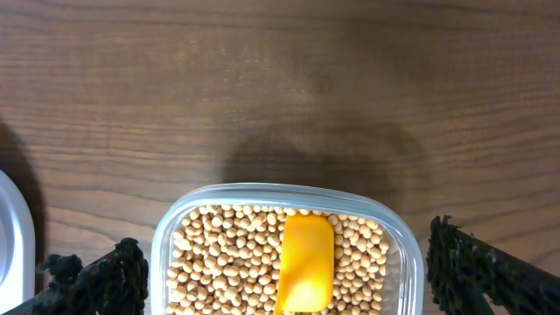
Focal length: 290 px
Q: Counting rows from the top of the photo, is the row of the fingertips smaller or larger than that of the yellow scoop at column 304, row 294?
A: Smaller.
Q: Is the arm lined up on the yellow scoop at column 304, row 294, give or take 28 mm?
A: No.
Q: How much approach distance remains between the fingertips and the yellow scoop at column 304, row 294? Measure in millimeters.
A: ~42 mm.
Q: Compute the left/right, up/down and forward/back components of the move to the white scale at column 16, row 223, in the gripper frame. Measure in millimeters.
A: Left by 223 mm, then down by 80 mm, then forward by 120 mm.
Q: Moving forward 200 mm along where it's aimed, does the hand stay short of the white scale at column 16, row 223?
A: No.
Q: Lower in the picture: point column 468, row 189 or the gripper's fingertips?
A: The gripper's fingertips.
